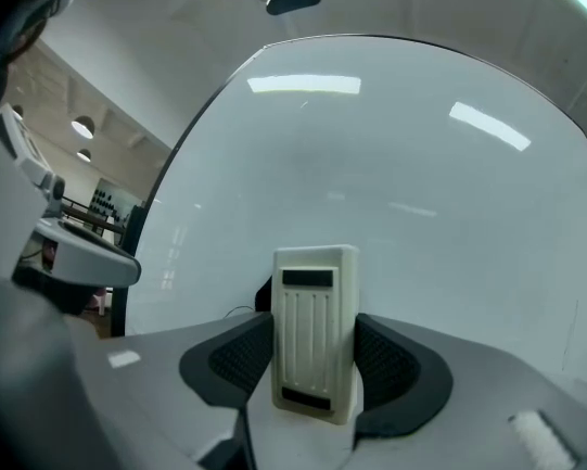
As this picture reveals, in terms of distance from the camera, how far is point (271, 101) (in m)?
0.205

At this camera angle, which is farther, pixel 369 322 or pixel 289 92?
pixel 289 92

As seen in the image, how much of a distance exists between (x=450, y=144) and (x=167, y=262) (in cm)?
35.3

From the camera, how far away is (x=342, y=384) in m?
0.070

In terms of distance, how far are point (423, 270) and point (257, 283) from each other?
0.135 metres

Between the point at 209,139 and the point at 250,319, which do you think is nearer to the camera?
the point at 250,319

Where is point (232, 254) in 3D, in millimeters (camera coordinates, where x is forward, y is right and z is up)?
(154, -58, -19)

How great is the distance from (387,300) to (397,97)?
0.239 metres

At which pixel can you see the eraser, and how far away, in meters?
(313, 331), 0.081 meters

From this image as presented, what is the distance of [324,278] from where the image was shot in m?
0.086

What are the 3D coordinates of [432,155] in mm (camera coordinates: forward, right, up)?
(117, 133, 78)

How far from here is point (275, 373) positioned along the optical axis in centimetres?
8.8

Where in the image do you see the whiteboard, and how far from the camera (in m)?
[399, 176], 0.123 m

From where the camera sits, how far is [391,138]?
135 millimetres

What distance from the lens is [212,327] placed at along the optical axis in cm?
6.6

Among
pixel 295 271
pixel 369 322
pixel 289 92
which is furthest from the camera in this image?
pixel 289 92

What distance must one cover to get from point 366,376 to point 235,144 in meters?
0.258

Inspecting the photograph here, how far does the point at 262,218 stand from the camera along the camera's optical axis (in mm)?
154

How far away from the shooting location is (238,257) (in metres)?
0.151
